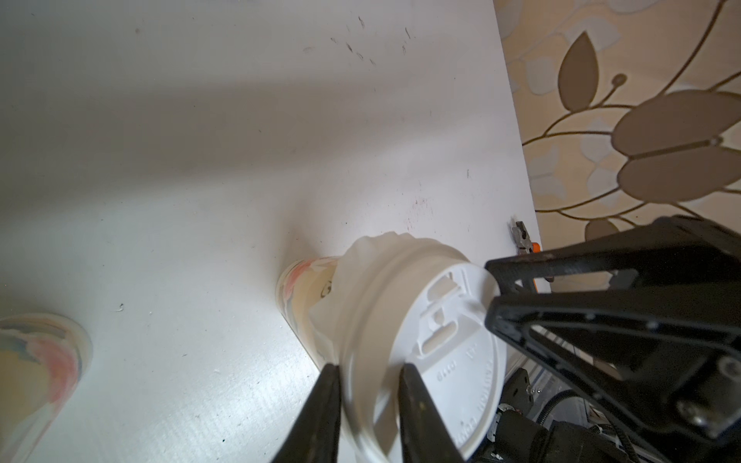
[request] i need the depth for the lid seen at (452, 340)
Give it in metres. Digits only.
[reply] 0.107
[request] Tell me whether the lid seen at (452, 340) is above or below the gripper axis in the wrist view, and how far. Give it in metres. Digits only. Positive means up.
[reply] 0.002
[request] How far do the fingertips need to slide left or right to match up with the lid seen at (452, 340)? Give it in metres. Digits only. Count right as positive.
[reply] 0.034
